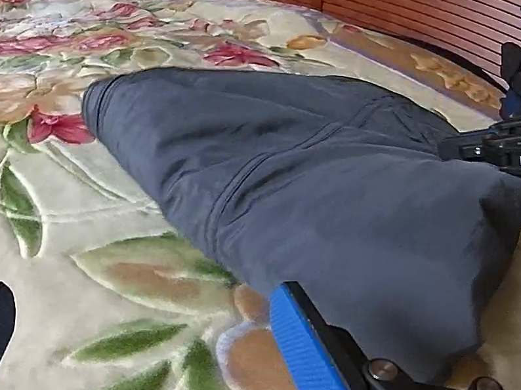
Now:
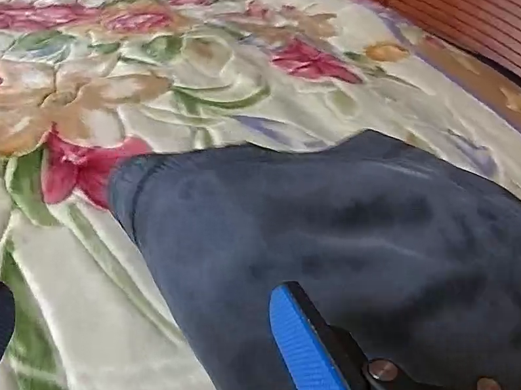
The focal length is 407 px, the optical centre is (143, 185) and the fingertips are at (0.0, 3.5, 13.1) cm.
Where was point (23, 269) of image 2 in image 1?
[16, 173]
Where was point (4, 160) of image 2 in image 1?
[2, 125]
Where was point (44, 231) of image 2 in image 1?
[30, 155]
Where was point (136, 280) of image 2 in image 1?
[87, 172]
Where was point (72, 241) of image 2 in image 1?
[48, 158]
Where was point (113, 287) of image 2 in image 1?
[72, 175]
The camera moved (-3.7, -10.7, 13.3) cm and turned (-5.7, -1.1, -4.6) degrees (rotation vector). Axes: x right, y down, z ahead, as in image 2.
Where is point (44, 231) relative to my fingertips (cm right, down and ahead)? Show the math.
Match in image 1: (30, 155)
Lens distortion: small
Without the rotation = (30, 155) rotated by (5.7, 1.1, 4.6) degrees = (41, 105)
Disparity in y = 105 - 231 = -126 px
Pixels from centre = 105 - 185 = -80 px
Depth = (focal length · move down - pixels from centre · move ahead) / disparity = (407 · (-10.7) - (-80) · 13.3) / (-126) = (-4354.9 - (-1064)) / (-126) = -3290.9 / (-126) = 26.1 cm
Right of the camera ≈ -6.5 cm
Down from the camera ≈ 3.0 cm
Offset = (right, down, depth) - fingertips = (-6.5, 3.0, 26.1) - (0.0, 3.5, 13.1) = (-6.5, -0.5, 13.0) cm
Is that point where the fingertips would close? no
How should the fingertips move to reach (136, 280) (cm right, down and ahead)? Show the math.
Match in image 1: (87, 172)
Lens distortion: small
Without the rotation = (87, 172) rotated by (5.7, 1.1, 4.6) degrees = (97, 127)
Disparity in y = 127 - 280 = -153 px
Pixels from centre = 127 - 185 = -58 px
Depth = (focal length · move down - pixels from centre · move ahead) / disparity = (407 · (-10.7) - (-58) · 13.3) / (-153) = (-4354.9 - (-771.4)) / (-153) = -3583.5 / (-153) = 23.4 cm
Right of the camera = (x - centre x) · depth / focal length = (136 - 143) · 23.4 / 407 = -0.4 cm
Down from the camera = (y - centre y) · depth / focal length = (280 - 185) · 23.4 / 407 = 5.5 cm
Offset = (right, down, depth) - fingertips = (-0.4, 5.5, 23.4) - (0.0, 3.5, 13.1) = (-0.4, 2.0, 10.3) cm
Is that point where the fingertips would close? no
